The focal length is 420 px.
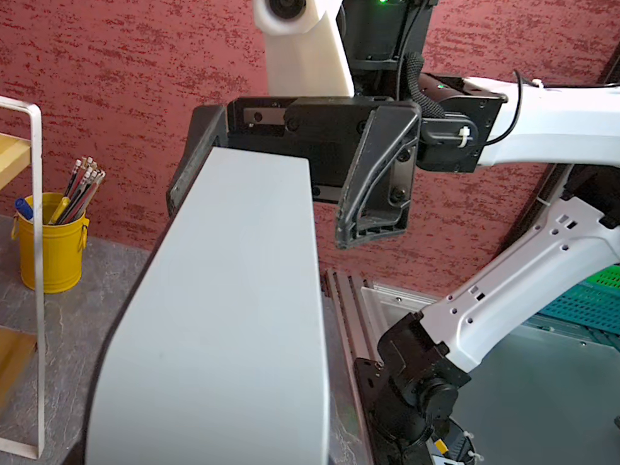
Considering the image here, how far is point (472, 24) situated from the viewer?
0.695 metres

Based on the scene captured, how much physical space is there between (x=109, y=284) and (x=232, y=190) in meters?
0.599

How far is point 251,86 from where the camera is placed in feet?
2.263

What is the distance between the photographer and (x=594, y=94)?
1.370ft

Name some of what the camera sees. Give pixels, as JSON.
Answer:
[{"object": "yellow pen cup", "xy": [53, 247]}]

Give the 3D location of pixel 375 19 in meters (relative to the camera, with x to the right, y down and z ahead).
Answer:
(0.039, -0.132, 0.297)

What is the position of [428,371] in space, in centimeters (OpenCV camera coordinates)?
(12.1, 14.4, 53.0)

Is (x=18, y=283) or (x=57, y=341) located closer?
(x=57, y=341)

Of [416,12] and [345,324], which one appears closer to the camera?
[416,12]

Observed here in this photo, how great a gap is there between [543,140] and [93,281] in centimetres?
59.0

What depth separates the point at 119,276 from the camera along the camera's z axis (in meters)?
0.659

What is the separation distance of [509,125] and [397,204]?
0.169 metres

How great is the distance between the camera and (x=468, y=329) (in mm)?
526

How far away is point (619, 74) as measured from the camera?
74.9 centimetres

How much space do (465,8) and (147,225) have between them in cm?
61.6

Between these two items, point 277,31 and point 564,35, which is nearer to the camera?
point 277,31

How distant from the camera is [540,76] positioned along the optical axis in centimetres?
74.5

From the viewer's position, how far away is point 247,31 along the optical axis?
2.131 ft
